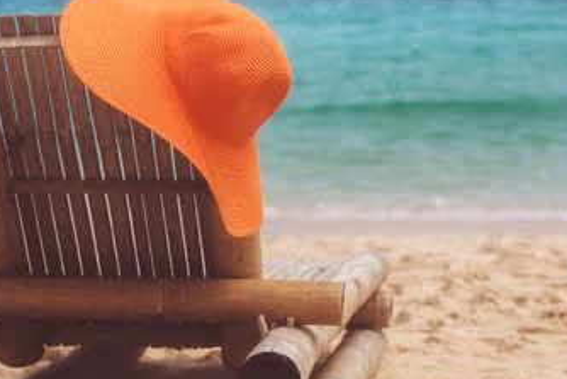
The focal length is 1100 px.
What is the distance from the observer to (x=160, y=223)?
356 cm

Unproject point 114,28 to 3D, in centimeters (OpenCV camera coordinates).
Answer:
(-48, -46, 318)

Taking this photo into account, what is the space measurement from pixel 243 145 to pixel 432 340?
72.9 inches

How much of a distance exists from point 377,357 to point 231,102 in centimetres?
157

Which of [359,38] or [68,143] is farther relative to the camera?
[359,38]

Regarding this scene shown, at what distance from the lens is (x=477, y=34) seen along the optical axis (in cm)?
1560

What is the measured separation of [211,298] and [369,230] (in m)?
3.94

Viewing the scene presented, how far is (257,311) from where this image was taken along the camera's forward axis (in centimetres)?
349

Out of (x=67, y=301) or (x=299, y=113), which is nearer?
(x=67, y=301)

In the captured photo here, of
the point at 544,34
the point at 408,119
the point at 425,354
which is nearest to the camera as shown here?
the point at 425,354

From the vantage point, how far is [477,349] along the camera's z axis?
4699 mm

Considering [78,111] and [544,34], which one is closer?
[78,111]

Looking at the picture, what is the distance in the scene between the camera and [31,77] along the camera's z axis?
11.1 ft

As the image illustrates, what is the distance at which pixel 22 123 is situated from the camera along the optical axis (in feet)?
11.4

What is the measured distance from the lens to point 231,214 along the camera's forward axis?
3.26 metres

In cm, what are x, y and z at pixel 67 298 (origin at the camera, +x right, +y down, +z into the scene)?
(-69, 35, 352)

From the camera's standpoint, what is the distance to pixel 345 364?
413cm

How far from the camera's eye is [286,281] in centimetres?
348

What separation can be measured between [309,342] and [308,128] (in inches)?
288

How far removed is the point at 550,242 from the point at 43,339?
359 cm

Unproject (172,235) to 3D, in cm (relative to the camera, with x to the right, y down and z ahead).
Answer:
(-36, 15, 357)

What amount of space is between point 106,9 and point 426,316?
253cm

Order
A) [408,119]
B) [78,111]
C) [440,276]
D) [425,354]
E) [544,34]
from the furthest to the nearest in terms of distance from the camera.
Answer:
[544,34], [408,119], [440,276], [425,354], [78,111]
